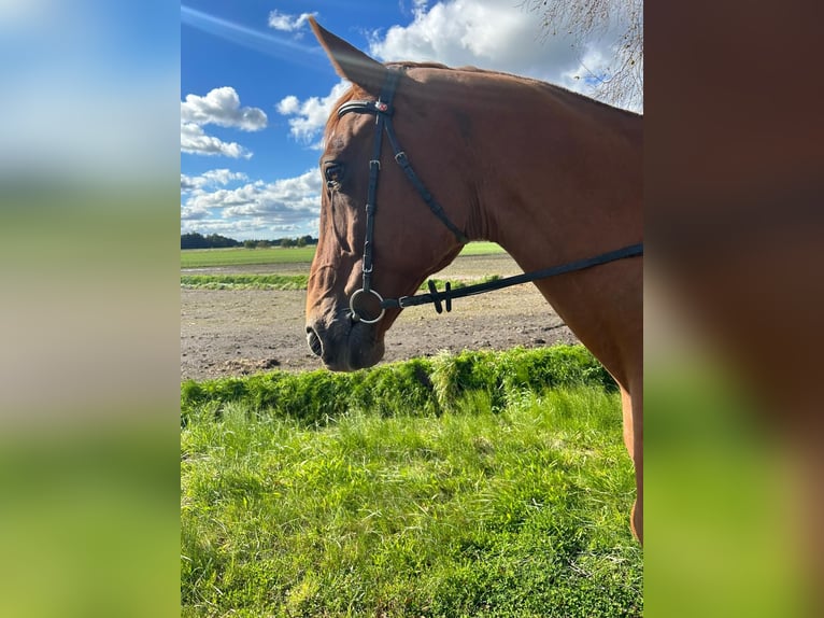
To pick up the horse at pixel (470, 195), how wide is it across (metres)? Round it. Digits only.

0.70

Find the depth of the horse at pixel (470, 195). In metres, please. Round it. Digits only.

1.18

